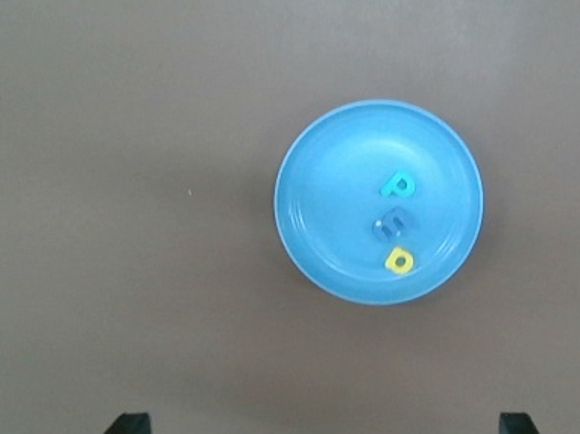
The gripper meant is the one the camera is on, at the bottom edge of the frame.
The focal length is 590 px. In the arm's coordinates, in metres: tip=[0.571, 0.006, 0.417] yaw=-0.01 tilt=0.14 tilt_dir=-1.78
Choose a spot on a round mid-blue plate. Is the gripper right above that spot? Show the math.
Round mid-blue plate: at (378, 185)
Going straight down, the gripper lands at: (365, 170)
Gap right in the picture ≈ 0.013 m
Gap up in the picture ≈ -0.015 m
Picture right, in the arm's axes = (cos(yaw), sin(yaw)) = (cos(-0.01), sin(-0.01)) = (1.000, -0.010)
Picture up, in the arm's axes = (-sin(yaw), cos(yaw)) = (0.010, 1.000)
Move = gap right × picture right + gap up × picture up = 0.013 × (1.000, -0.010) + (-0.015) × (0.010, 1.000) = (0.013, -0.015) m
Target = tip + move = (0.571, 0.006) + (0.013, -0.015) = (0.584, -0.009) m
Distance to move = √(0.013² + (-0.015)²) = 0.01985 m
Lined up (within 0.02 m)? 0.01985 < 0.02, so yes
